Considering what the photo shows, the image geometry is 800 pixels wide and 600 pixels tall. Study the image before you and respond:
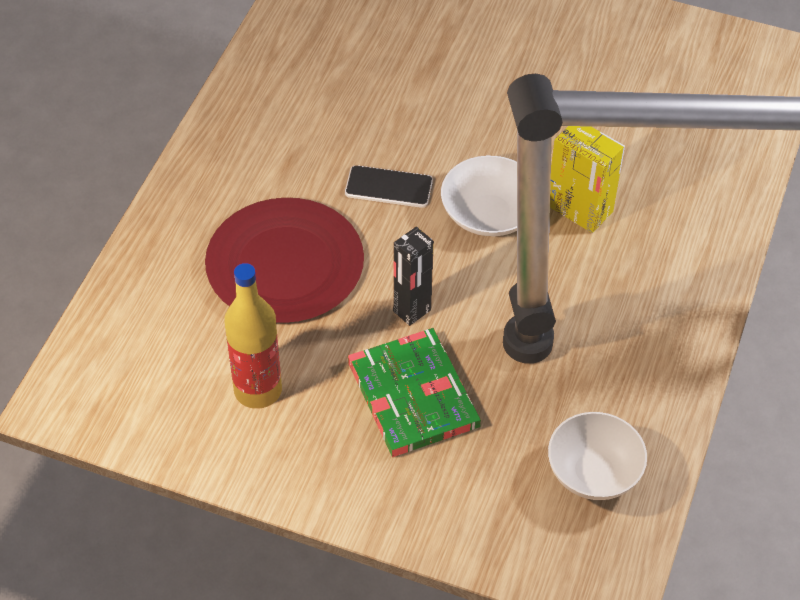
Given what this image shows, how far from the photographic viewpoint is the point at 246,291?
2330 mm

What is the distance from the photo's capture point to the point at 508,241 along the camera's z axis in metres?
2.738

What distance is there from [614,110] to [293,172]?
80.7 centimetres

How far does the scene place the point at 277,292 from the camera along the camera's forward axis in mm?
2666

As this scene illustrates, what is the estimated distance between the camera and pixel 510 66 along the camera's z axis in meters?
2.983

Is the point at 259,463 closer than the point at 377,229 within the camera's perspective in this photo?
Yes

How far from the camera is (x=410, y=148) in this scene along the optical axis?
9.388ft

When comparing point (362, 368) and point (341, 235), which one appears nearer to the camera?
point (362, 368)

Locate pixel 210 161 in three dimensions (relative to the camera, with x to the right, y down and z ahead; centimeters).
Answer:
(-33.1, -24.2, 284.0)

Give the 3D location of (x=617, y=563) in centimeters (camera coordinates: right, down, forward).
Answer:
(31.8, 38.5, 238.1)

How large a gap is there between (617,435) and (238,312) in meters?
0.608

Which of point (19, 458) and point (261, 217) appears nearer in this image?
point (261, 217)

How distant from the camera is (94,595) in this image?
309.3 centimetres

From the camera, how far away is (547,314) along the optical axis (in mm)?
2496

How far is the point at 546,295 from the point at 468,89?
0.599m

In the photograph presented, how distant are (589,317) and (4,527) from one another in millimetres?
1274

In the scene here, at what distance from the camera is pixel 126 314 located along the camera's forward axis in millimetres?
2642
